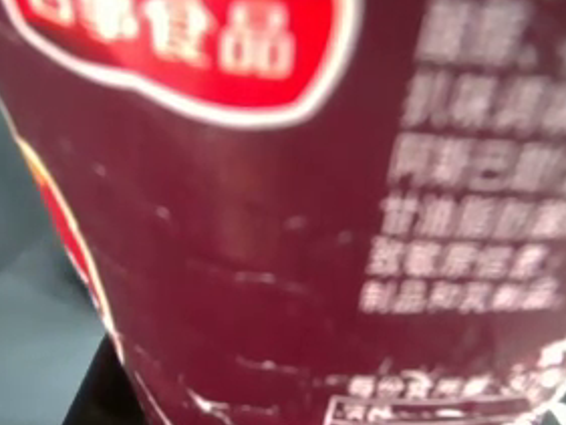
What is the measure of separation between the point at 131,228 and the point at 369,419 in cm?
2.5

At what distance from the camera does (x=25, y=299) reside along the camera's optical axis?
0.364 m

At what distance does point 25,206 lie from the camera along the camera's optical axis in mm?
423

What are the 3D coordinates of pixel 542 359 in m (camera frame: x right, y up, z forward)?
(0.019, -0.011, 0.049)

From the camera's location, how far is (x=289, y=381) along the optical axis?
50 mm

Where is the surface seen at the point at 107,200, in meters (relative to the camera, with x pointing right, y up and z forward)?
(-0.012, 0.001, 0.043)

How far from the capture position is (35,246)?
1.302 feet

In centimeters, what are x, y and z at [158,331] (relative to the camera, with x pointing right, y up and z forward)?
(-1.0, -0.9, 5.0)

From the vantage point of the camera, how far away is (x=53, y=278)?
0.382m

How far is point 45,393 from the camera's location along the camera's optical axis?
32.0cm

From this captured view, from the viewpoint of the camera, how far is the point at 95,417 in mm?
78

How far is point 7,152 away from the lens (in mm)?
458

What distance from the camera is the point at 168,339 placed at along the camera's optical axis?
0.050m
